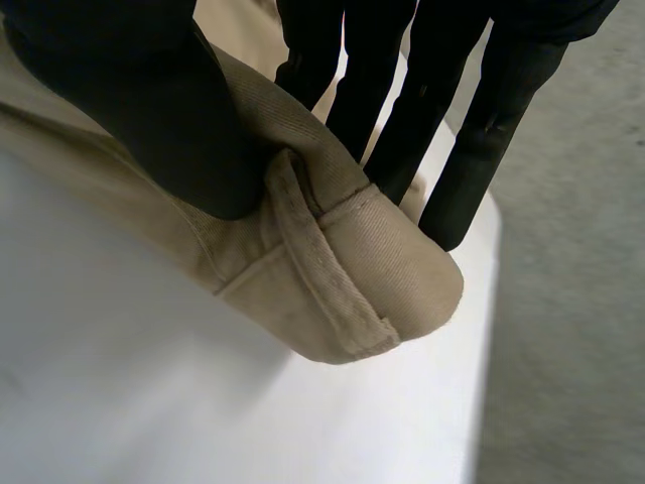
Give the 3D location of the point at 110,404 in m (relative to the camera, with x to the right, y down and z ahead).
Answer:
(-0.077, 0.061, 0.145)

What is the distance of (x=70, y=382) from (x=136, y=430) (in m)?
0.030

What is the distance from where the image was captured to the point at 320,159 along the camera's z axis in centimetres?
9.5

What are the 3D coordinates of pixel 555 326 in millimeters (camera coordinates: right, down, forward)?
(443, 164, 737)

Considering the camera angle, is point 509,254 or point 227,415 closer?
point 227,415

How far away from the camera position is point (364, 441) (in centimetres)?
22.8

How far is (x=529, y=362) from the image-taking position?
0.797 meters

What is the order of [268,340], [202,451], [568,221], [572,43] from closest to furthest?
1. [202,451]
2. [268,340]
3. [572,43]
4. [568,221]

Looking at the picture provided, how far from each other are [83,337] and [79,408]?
2.4 cm

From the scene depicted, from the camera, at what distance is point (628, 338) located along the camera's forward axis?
68.9 centimetres

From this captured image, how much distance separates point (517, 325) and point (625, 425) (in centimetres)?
28.7

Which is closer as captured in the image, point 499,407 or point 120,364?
point 120,364

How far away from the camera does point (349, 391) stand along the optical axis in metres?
0.231

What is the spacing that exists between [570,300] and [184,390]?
0.739 m

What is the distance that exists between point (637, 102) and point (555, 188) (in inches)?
5.95

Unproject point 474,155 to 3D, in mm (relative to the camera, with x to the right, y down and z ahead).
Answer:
(48, -25, 122)

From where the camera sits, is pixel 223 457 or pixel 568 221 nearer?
pixel 223 457

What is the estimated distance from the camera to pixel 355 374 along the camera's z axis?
23.9 centimetres

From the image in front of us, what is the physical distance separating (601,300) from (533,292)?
104 millimetres

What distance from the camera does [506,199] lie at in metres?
0.670

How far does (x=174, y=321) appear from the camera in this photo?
16.9 cm

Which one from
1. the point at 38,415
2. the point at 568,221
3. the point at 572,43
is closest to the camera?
the point at 38,415

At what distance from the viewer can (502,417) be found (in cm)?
89.3
